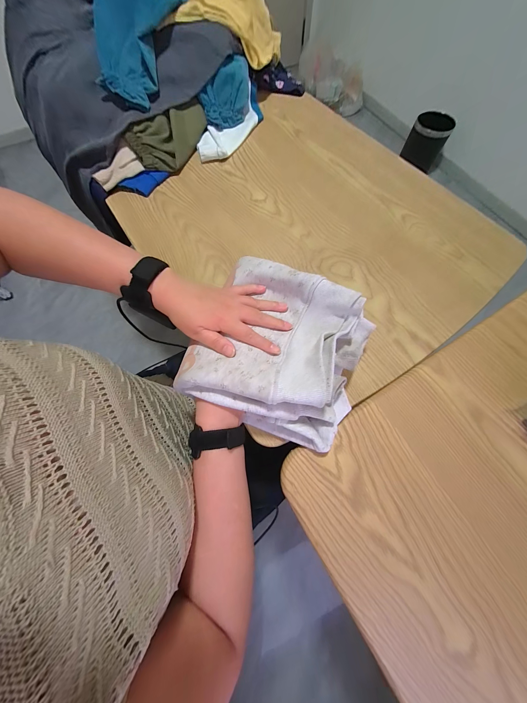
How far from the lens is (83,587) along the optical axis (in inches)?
4.99

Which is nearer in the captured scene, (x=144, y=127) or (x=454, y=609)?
(x=454, y=609)

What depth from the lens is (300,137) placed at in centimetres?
53.8

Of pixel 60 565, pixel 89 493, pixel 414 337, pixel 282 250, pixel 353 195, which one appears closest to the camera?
pixel 60 565

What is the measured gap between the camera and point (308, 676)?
0.931 metres

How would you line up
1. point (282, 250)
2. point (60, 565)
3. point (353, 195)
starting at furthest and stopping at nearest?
point (353, 195)
point (282, 250)
point (60, 565)

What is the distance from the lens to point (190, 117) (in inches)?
19.52

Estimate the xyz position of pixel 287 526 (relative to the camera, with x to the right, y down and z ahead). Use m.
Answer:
(0.096, 0.694, 0.878)

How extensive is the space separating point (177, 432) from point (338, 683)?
140.6 centimetres

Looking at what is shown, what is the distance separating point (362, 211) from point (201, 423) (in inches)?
19.09

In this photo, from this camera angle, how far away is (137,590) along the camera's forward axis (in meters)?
0.148

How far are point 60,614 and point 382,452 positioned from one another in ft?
1.022

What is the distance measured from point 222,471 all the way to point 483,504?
0.316 meters

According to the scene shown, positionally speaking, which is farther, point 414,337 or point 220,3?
point 220,3

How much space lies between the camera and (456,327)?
351 mm

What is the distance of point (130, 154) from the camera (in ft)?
1.514

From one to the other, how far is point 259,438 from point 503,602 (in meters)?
0.304

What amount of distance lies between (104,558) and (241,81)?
83.4 cm

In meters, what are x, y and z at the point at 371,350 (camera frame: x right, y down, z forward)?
(0.167, -0.001, 0.342)

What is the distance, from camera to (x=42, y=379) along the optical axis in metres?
0.173

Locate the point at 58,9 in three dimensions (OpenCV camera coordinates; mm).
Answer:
(-422, -702, 456)

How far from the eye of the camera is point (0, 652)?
9.7 cm

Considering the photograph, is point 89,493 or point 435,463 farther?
point 435,463
